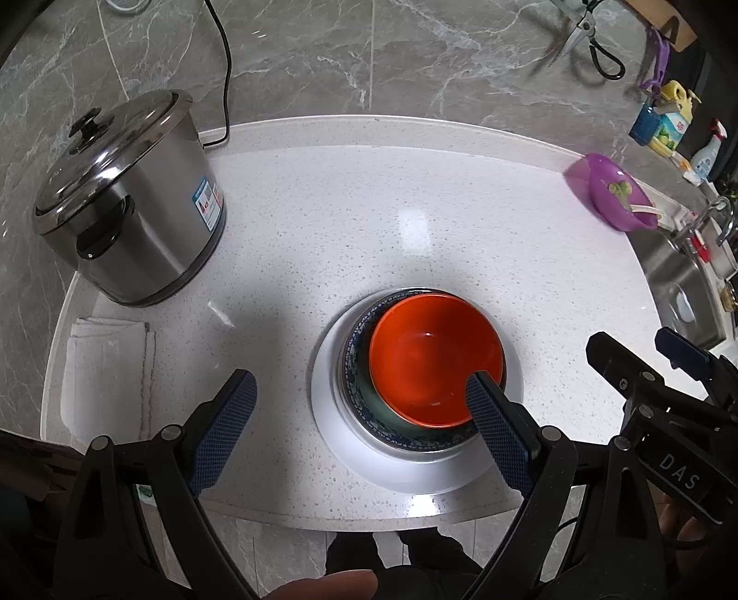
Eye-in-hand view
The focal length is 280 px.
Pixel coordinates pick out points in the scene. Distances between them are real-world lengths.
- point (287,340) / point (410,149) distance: 0.416 metres
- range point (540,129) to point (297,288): 0.581 metres
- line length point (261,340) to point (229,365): 0.048 metres
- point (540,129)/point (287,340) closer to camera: Point (287,340)
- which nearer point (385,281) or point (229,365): Point (229,365)
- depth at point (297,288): 0.341 metres
